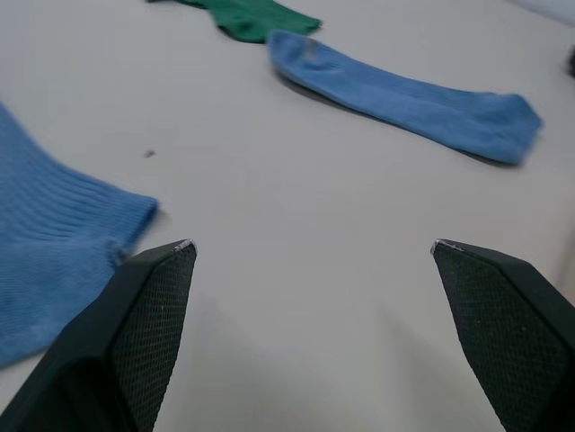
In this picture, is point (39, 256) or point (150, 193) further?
point (150, 193)

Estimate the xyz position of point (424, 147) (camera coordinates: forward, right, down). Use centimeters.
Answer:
(24.4, 9.6, -4.7)

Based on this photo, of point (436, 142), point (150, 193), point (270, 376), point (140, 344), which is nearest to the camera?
point (140, 344)

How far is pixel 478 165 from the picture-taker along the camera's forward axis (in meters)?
0.241

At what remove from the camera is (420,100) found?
275 mm

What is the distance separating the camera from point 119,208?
0.501 ft

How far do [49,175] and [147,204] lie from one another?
5.0cm

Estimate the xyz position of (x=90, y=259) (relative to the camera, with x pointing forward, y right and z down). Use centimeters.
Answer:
(13.4, -7.5, 1.7)

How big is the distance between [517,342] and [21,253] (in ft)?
0.524

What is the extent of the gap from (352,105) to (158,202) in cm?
16.0

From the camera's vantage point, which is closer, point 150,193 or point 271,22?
point 150,193

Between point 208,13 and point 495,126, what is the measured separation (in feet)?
0.874

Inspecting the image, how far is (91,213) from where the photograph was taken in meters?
0.149

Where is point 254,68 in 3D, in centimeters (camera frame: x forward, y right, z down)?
(27.1, -2.5, -11.3)

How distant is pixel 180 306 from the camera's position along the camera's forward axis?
0.291ft

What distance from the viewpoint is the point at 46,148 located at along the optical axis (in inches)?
7.00

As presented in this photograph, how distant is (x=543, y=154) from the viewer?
0.267 metres

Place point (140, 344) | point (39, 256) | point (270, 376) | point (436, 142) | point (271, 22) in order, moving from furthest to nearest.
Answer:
point (271, 22)
point (436, 142)
point (39, 256)
point (270, 376)
point (140, 344)

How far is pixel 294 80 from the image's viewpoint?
0.262 metres

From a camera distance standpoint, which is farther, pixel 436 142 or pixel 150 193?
pixel 436 142

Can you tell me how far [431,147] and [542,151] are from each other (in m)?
0.099

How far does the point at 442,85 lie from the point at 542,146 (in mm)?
97

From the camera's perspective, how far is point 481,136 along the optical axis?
0.835 feet
